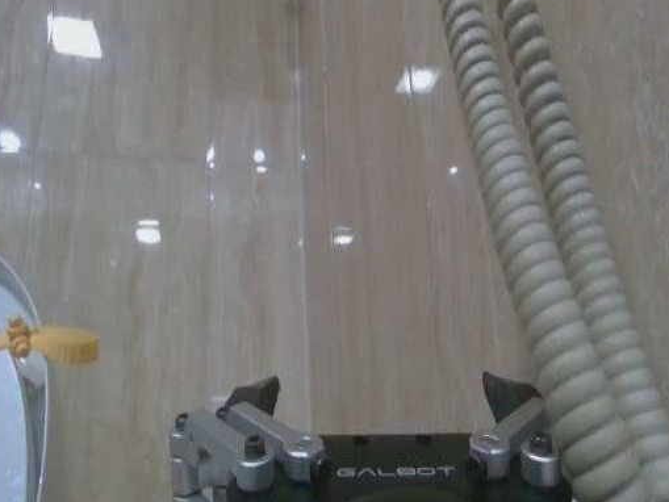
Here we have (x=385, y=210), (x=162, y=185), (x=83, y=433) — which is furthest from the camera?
(x=162, y=185)

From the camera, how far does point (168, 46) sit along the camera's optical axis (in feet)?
2.929

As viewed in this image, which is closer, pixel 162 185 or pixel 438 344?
pixel 438 344

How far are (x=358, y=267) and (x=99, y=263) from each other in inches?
20.58

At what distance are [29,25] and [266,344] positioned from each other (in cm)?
63.8

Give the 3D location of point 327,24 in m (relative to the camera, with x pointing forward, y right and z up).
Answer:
(0.656, -0.008, 0.260)

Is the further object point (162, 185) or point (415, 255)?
point (162, 185)

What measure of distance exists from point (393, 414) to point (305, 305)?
1.555 feet

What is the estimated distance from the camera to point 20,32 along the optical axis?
2.750 ft

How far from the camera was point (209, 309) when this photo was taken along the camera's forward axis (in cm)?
78.4

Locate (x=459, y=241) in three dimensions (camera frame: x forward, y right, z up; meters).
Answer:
(0.258, 0.078, 0.004)

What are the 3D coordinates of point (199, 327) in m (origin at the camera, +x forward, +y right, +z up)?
(0.773, -0.238, -0.103)

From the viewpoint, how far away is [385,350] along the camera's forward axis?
383mm

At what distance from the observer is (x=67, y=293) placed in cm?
74.4

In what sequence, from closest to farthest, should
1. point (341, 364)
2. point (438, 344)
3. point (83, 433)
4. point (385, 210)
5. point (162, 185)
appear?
point (438, 344) → point (385, 210) → point (341, 364) → point (83, 433) → point (162, 185)

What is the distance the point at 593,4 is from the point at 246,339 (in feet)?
2.312

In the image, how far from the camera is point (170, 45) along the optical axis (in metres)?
0.894

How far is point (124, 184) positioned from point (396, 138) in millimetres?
621

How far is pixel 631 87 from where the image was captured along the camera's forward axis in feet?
0.462

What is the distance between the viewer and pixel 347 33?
53.9 centimetres

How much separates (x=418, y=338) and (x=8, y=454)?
0.385 metres

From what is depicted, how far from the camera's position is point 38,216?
76.5cm

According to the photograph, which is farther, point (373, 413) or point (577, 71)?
point (373, 413)
